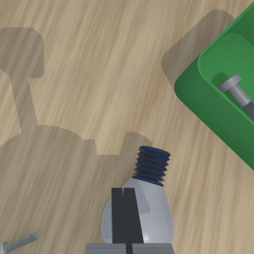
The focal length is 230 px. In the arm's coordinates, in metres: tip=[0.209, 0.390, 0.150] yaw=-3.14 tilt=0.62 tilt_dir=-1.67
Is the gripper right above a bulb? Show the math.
Bulb: pixel (147, 198)
Going straight down, the gripper lands at: (111, 190)
Error right in the image ≈ 0.022 m
Error up in the image ≈ -0.002 m
Image right, in the arm's axes = (cos(yaw), sin(yaw)) = (cos(-3.14), sin(-3.14)) = (-1.000, -0.002)
Image up, in the arm's axes = (-sin(yaw), cos(yaw)) = (0.002, -1.000)
Move = error right * image right + error up * image up = 0.022 * (-1.000, -0.002) + (-0.002) * (0.002, -1.000) = (-0.022, 0.002) m
New position = tip + move = (0.209, 0.390) + (-0.022, 0.002) = (0.187, 0.392) m
Length of the move = sqrt((-0.022)^2 + 0.002^2) = 0.022 m
Lined up (within 0.02 m)? 0.022 >= 0.02, so no
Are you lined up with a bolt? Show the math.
Bolt: pixel (16, 244)
Going straight down, the gripper lands at: (111, 190)
Error right in the image ≈ -0.074 m
Error up in the image ≈ -0.039 m
Image right, in the arm's axes = (cos(yaw), sin(yaw)) = (cos(-3.14), sin(-3.14)) = (-1.000, -0.002)
Image up, in the arm's axes = (-sin(yaw), cos(yaw)) = (0.002, -1.000)
Move = error right * image right + error up * image up = -0.074 * (-1.000, -0.002) + (-0.039) * (0.002, -1.000) = (0.074, 0.039) m
New position = tip + move = (0.209, 0.390) + (0.074, 0.039) = (0.283, 0.429) m
Length of the move = sqrt(0.074^2 + 0.039^2) = 0.084 m
Lined up (within 0.02 m)? 0.084 >= 0.02, so no
